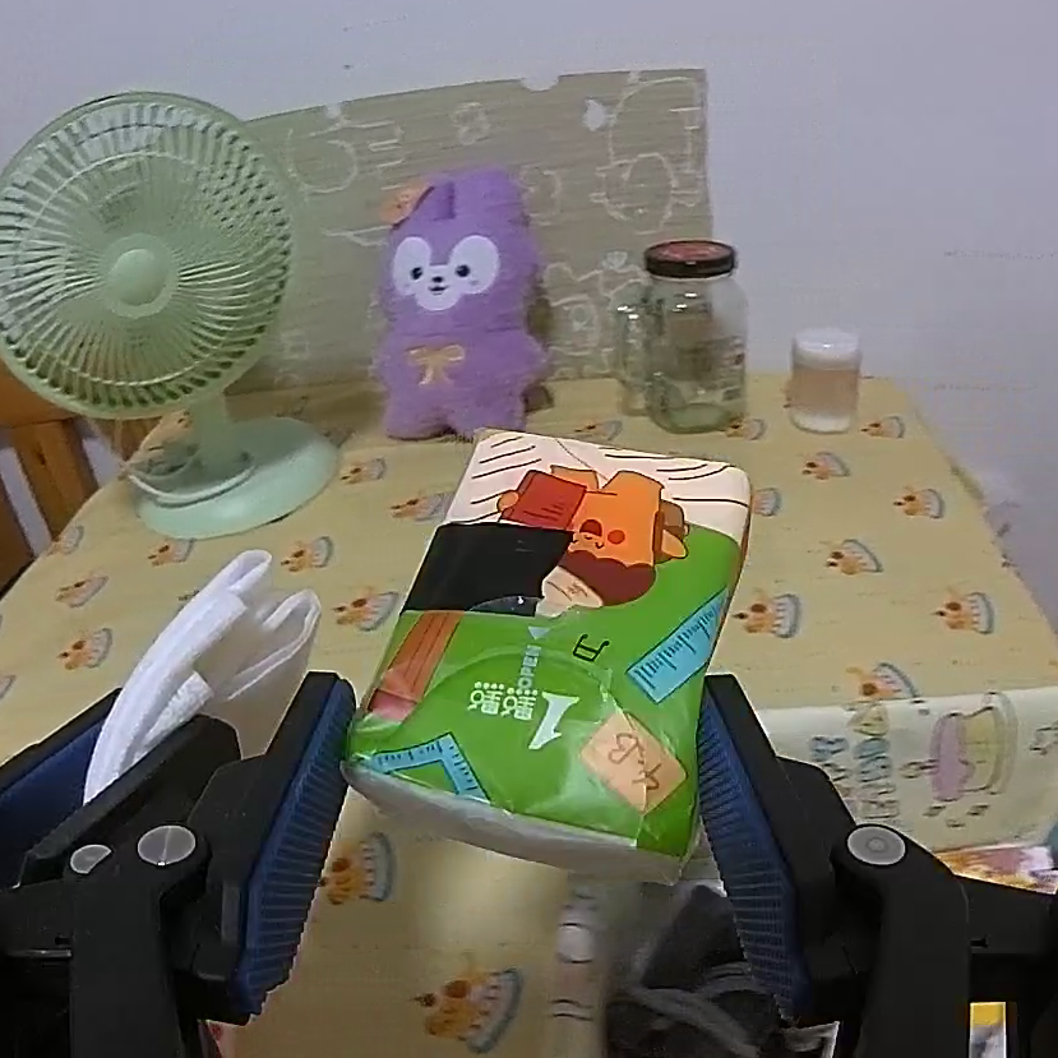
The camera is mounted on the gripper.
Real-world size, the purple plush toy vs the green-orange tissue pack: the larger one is the purple plush toy.
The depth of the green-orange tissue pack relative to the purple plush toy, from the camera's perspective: closer.
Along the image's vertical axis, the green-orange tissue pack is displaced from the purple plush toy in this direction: down.
